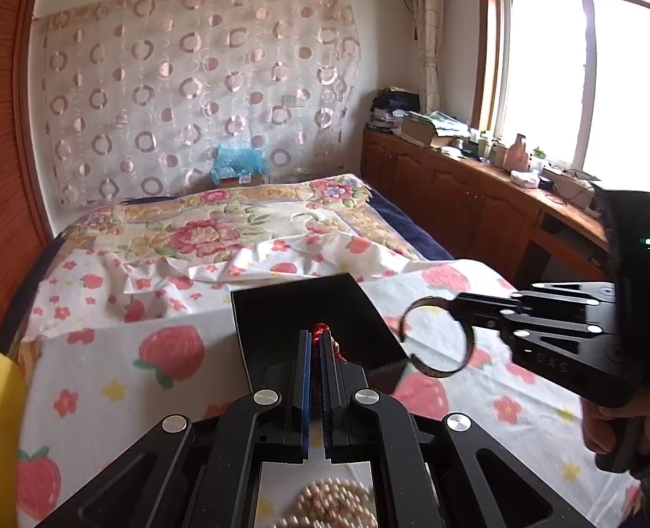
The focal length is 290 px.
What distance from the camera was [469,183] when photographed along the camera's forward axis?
4.518 feet

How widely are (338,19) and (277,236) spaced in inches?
68.67

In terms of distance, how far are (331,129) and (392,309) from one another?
6.458ft

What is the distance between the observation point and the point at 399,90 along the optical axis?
1.85 metres

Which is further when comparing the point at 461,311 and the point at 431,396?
the point at 431,396

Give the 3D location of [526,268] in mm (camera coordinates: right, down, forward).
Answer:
(1009, 22, 1218)

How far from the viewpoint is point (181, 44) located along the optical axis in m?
1.29

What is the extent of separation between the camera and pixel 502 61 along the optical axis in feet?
4.44

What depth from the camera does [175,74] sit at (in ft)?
4.58

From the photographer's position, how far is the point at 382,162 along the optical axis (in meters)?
2.04

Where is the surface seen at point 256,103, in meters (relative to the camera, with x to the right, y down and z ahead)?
(-0.457, -1.092, 1.746)

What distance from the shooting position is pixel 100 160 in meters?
1.44

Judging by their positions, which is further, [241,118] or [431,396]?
[241,118]

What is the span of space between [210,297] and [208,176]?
145.1cm

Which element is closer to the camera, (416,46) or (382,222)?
(382,222)

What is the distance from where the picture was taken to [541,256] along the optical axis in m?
1.20

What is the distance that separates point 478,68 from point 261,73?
1.46 m
